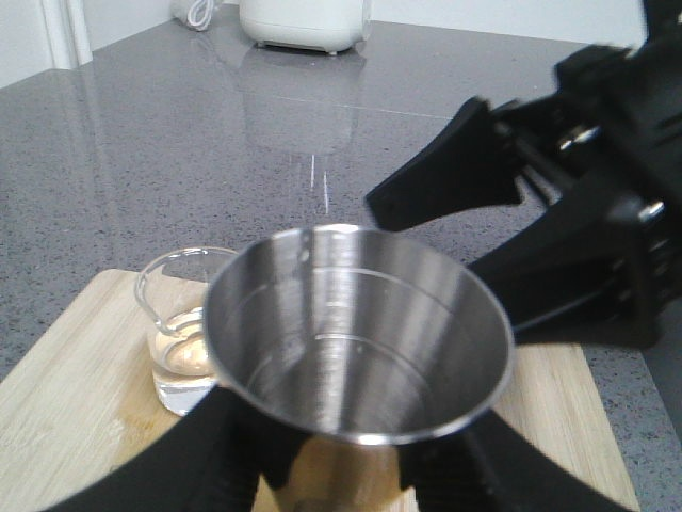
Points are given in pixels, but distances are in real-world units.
The spot at pixel (x=526, y=32) and the spot at pixel (x=521, y=226) sit about 834 mm from each other.
The scene depth at the spot at pixel (x=281, y=18) is 845 mm.
In this image, the depth of the spot at pixel (x=521, y=226) is roughly 439 mm.
Seen from the camera, the spot at pixel (x=526, y=32) lies at a depth of 1118 mm.
The estimated depth of the spot at pixel (x=122, y=480) from the camera is 66 mm.
The distance from the camera to the spot at pixel (x=624, y=79) is 174 mm.
